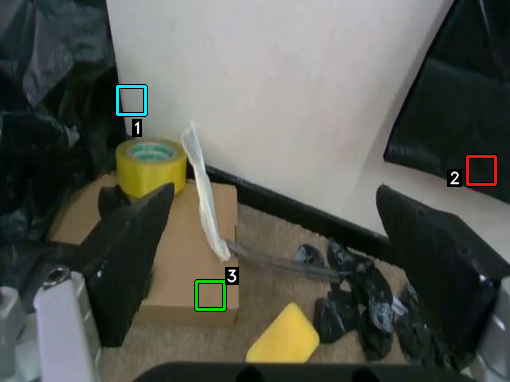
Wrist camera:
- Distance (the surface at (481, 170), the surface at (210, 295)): 0.413 m
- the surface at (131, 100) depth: 0.464 m
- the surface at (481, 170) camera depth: 0.365 m
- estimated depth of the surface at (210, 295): 0.390 m
